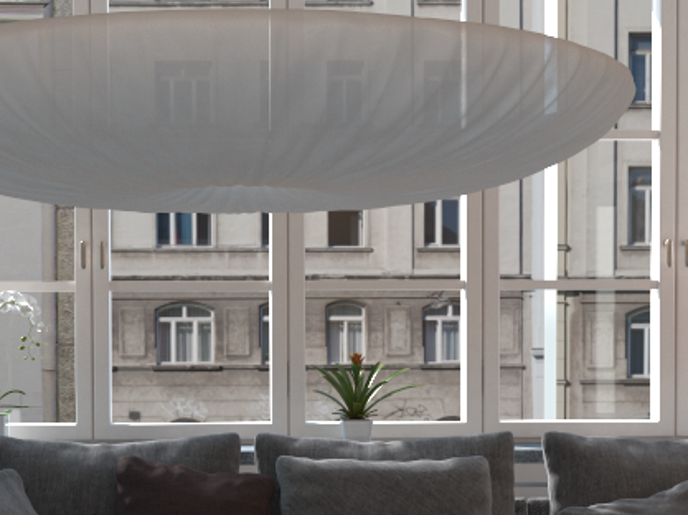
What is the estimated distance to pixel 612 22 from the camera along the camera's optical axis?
183ft

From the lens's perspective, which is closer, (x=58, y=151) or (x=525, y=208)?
(x=58, y=151)

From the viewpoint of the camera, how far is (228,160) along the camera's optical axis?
2.36 meters

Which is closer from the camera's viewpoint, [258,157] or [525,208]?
[258,157]

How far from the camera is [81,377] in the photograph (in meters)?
5.06

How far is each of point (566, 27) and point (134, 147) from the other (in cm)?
5518

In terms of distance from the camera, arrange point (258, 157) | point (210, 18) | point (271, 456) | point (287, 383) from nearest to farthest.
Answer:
point (210, 18)
point (258, 157)
point (271, 456)
point (287, 383)

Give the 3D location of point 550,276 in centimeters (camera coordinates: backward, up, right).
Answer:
(-2852, -39, 396)

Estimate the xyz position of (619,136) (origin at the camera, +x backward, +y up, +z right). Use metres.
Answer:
(-5.30, 0.42, 0.97)

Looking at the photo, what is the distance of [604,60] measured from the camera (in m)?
2.44

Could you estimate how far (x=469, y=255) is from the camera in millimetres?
5211

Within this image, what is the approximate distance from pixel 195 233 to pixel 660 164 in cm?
5646

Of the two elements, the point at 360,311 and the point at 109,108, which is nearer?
the point at 109,108

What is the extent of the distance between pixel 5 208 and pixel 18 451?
58632 millimetres

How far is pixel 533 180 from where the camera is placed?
58.3 metres

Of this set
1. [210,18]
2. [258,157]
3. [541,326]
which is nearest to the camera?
[210,18]

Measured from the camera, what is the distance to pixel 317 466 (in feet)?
14.4

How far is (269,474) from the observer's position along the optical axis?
14.8ft

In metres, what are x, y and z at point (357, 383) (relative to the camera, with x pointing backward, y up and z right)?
(-4.98, -0.43, 0.04)

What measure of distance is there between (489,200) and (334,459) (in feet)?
4.13

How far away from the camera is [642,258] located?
54544mm

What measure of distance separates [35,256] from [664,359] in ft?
189

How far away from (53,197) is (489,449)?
2.19 meters
